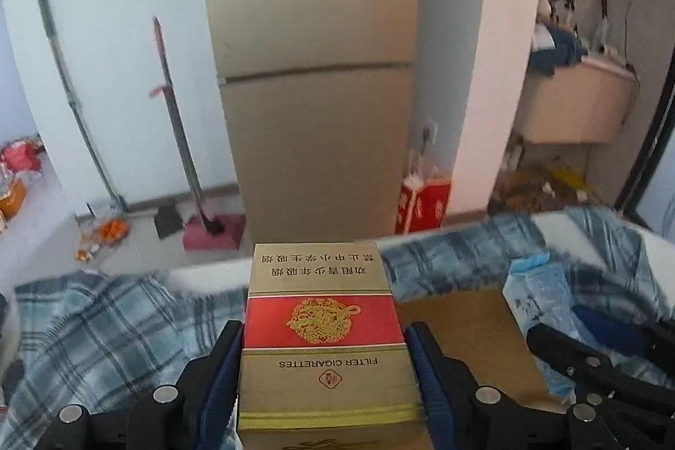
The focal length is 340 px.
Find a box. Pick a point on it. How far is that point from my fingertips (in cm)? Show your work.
Where the fingertips would meet: pixel (326, 328), depth ~ 13.1 cm
Box: pixel (328, 380), depth ~ 9.9 cm
Forward = object depth - fingertip depth = 9.9 - 13.1 = -3.2 cm
Right of the fingertips ~ 0.1 cm
Down from the fingertips ~ 0.9 cm
Distance = sqrt(forward**2 + right**2 + down**2) = sqrt((-3.2)**2 + 0.1**2 + 0.9**2) = 3.3 cm
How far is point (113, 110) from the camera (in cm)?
115.0
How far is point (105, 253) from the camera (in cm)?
130.3
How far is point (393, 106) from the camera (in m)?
0.90
